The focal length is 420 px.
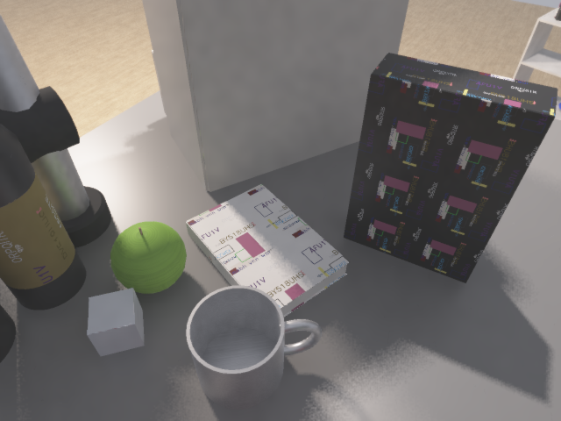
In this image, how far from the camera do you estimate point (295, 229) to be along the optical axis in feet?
1.698

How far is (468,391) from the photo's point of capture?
1.311ft

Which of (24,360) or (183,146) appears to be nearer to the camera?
(24,360)

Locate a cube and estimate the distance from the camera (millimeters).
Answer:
(115, 322), 402 millimeters

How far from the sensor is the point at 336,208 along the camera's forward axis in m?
0.578

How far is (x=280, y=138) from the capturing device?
60.2 centimetres

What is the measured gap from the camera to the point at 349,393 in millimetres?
398

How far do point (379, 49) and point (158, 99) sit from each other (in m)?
0.419

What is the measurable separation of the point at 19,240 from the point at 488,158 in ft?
1.442

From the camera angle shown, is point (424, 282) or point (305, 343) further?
point (424, 282)

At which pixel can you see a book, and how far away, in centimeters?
(267,248), 49.5 centimeters

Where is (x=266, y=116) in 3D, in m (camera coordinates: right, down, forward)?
(-0.020, -0.127, 0.564)

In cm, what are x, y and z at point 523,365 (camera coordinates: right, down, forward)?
(24.4, 15.5, 41.9)

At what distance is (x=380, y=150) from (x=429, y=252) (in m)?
0.142

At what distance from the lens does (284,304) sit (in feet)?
1.444

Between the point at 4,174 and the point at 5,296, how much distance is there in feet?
0.635

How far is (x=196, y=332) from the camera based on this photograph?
1.274ft

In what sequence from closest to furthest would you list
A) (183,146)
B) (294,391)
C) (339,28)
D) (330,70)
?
(294,391), (339,28), (330,70), (183,146)

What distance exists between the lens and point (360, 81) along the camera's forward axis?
610 millimetres

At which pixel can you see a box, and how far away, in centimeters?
(442, 160), 40.2 centimeters

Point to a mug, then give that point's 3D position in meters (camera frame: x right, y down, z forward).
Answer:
(241, 343), at (-0.040, 0.137, 0.429)
